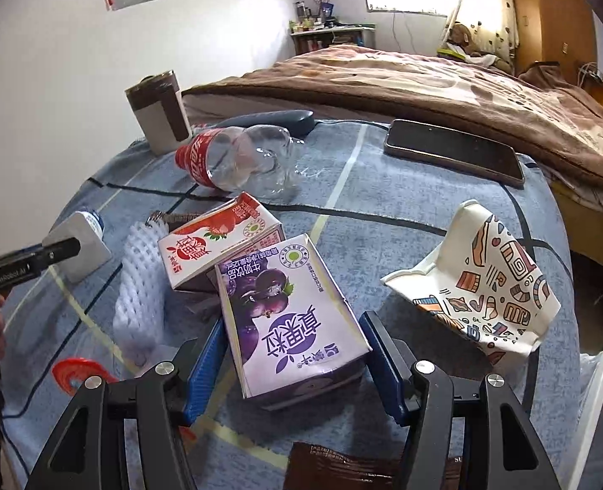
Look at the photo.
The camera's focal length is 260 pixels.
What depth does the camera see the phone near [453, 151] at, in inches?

8.9 inches, roughly.

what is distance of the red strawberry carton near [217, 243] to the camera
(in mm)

144 millimetres.

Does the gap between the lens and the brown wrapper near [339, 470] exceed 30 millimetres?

Yep.

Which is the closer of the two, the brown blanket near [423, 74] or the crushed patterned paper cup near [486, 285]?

That would be the crushed patterned paper cup.

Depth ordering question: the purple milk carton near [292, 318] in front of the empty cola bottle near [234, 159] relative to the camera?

Yep.

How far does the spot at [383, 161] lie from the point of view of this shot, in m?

Somewhere near 0.233 metres.

